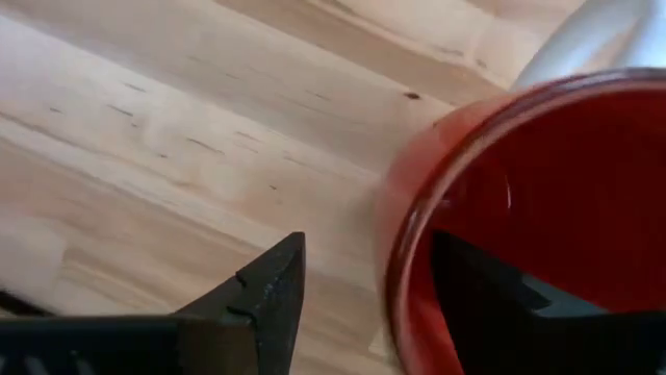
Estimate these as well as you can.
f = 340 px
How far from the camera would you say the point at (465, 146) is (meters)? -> Approximately 0.069 m.
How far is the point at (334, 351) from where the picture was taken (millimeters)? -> Somewhere near 181 mm.
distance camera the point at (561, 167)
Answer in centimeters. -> About 14.3 cm from the camera.
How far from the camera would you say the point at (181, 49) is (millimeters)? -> 159 mm, roughly.
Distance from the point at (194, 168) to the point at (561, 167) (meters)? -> 0.169 m
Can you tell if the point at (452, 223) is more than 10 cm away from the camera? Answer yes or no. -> Yes
